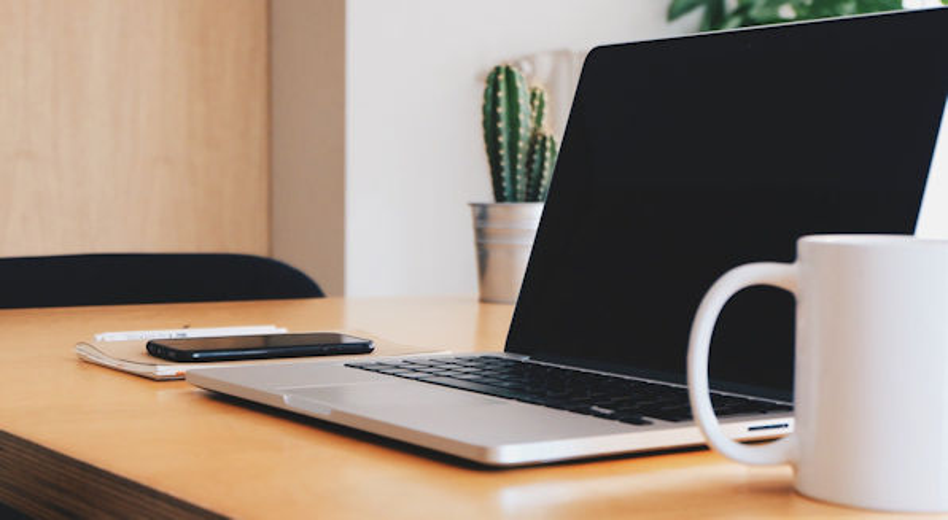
- Find the depth of the point at (856,31).
- The camera is 101.0 centimetres from the point at (856,31).
- What's the range from the camera to the point at (899,415)?
- Maybe 77.0 centimetres.
- Which is at a greater distance from the camera, the potted cactus at (512,180) or the notepad?
- The potted cactus is further away.
- Who's closer to the camera, the metal plant pot or the smartphone at (256,347)?
- The smartphone is nearer.
- How far is the laptop keyboard at (565,388) away from the notepad at (177,371)?
- Best guess: 24.0 centimetres.
